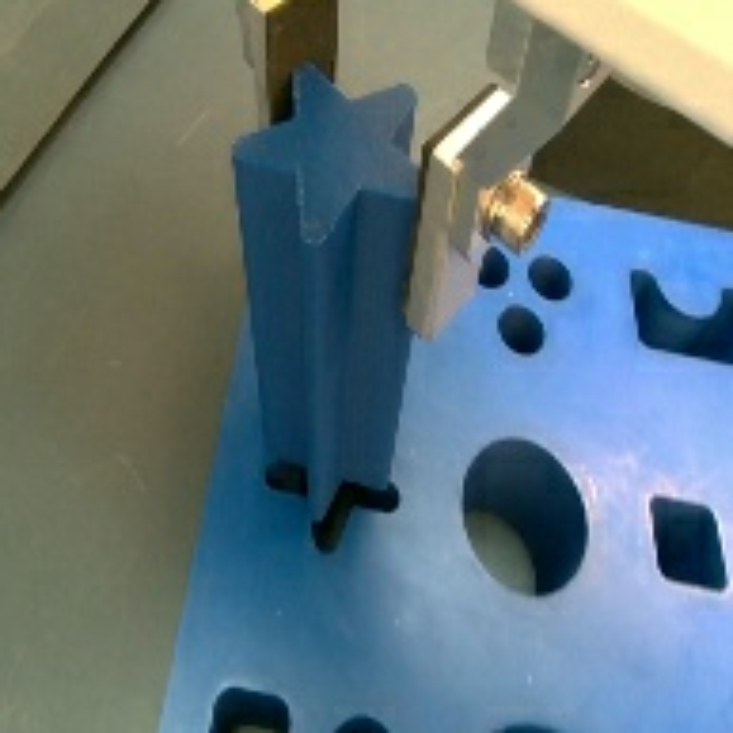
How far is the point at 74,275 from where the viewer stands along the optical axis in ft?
0.943

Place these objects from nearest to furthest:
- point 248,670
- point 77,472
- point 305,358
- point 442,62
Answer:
1. point 305,358
2. point 248,670
3. point 77,472
4. point 442,62

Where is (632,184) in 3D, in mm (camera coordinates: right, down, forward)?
(145, -75, 333)

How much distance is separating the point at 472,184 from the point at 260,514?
12.1 cm

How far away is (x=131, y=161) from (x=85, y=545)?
0.169m

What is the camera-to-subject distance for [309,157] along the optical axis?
0.124 metres

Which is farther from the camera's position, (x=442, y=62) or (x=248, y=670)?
(x=442, y=62)

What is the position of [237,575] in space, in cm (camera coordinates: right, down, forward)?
(-4.1, 5.0, 18.7)

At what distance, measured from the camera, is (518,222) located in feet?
0.351

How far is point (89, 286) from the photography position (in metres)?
0.286

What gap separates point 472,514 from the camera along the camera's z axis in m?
0.253

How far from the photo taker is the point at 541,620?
0.192 m

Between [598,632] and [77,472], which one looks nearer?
[598,632]

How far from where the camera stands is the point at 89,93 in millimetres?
343

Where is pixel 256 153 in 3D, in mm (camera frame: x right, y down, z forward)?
(-23, -34, 123)

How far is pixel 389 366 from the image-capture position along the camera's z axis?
14.8 centimetres

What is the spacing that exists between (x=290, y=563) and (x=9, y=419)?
150mm

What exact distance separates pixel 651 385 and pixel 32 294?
0.915 feet

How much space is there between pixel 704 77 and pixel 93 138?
33.5cm

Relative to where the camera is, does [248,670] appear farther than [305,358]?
Yes

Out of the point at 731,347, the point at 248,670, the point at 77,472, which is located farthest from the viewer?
the point at 731,347

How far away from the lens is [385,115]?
0.432ft

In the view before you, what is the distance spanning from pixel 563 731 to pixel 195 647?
11.0cm
